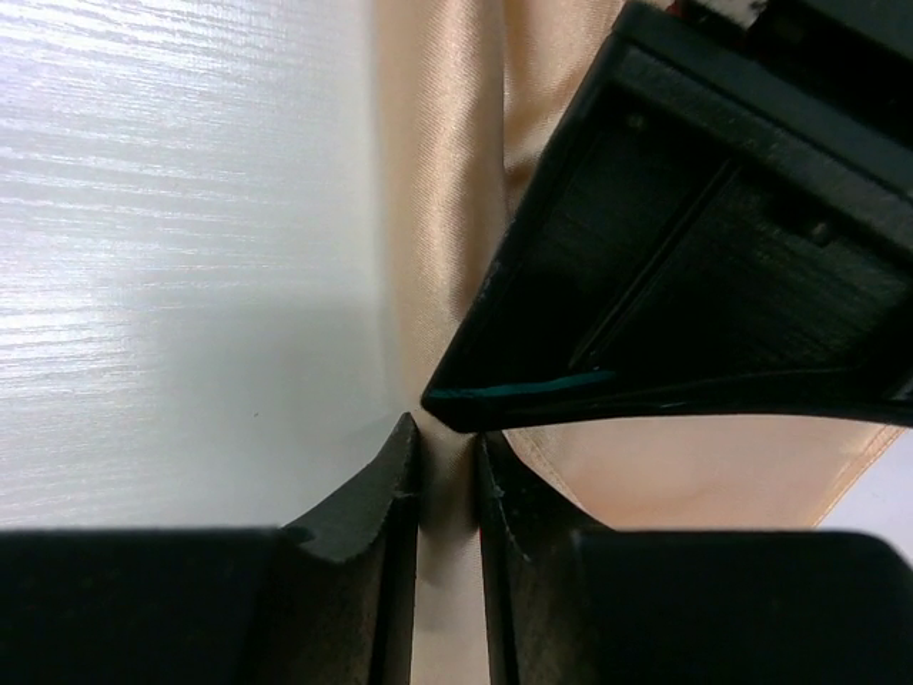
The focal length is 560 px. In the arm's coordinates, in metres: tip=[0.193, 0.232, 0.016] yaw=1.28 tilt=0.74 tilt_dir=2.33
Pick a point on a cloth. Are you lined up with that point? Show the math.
Cloth: pixel (480, 77)
Where the gripper would land if lowered straight down: (446, 421)
Offset right in the image: about 0.009 m
Offset up in the image: about 0.086 m
Image right, in the arm's axes = (cos(yaw), sin(yaw)) = (cos(1.28), sin(1.28)) = (0.287, 0.958)
Image up, in the arm's axes = (-sin(yaw), cos(yaw)) = (-0.958, 0.287)
Move = offset right * image right + offset up * image up = 0.009 * (0.287, 0.958) + 0.086 * (-0.958, 0.287) = (-0.080, 0.033) m
Target = tip + move = (0.193, 0.232) + (-0.080, 0.033) = (0.113, 0.265) m
Distance to move = sqrt((-0.080)^2 + 0.033^2) = 0.087 m
Lined up (within 0.02 m)? 0.087 >= 0.02, so no
